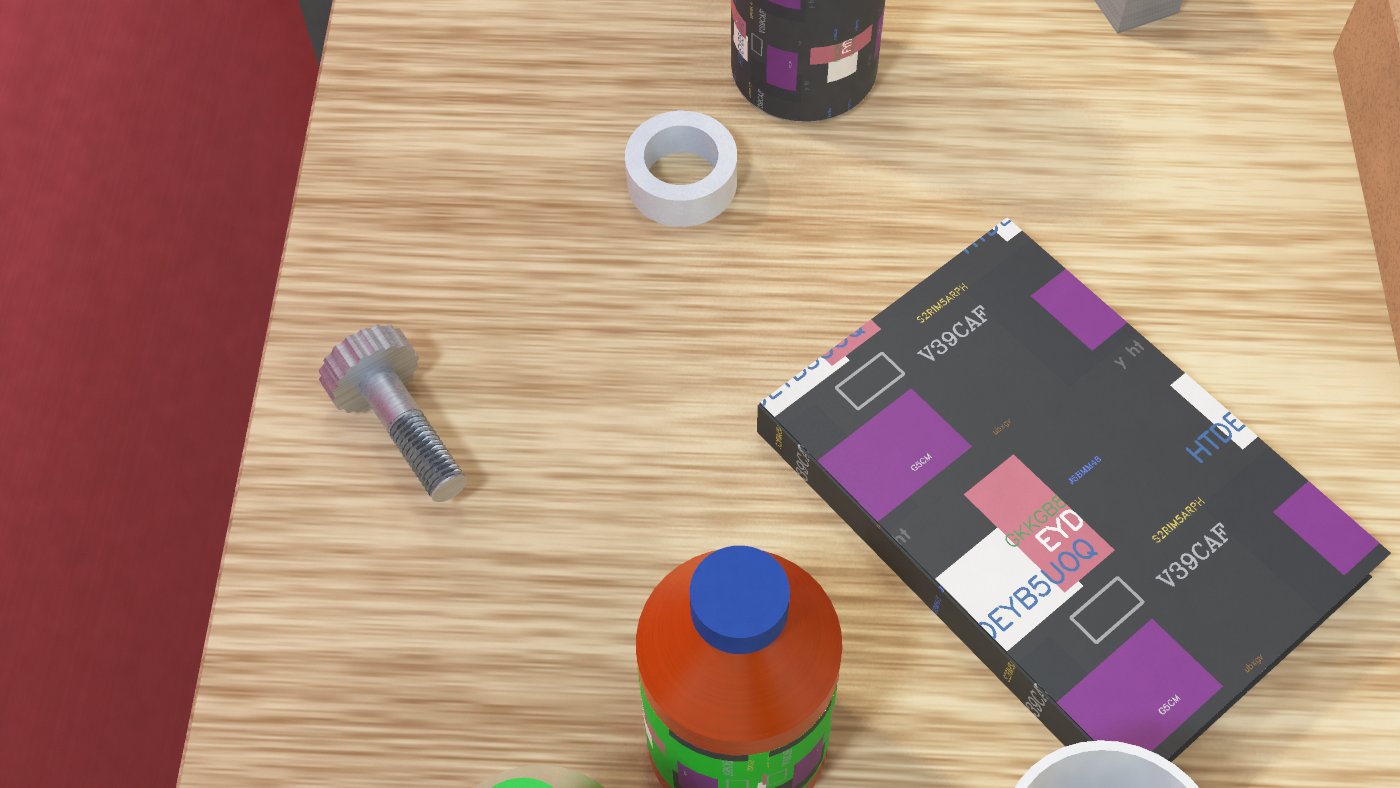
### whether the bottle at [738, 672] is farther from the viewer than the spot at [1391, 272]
No

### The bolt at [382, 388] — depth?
Approx. 68.1 centimetres

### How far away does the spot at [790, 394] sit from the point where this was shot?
Approx. 68.2 centimetres

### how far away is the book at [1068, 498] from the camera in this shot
Approx. 65.8 centimetres

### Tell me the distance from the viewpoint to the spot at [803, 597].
Approx. 54.9 centimetres

